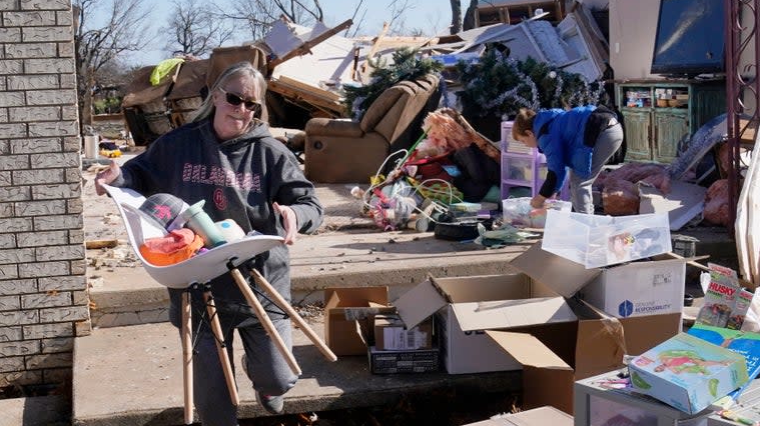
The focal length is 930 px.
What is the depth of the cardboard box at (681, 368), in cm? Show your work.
Endpoints: (628, 365), (748, 380)
Real span ~ 39.1 cm
Apparent span = sqrt((748 - 628)**2 + (380 - 365)**2) = 121 px
Distance = focal length * real span / apparent span = 930 * 39.1 / 121 = 300.5 cm
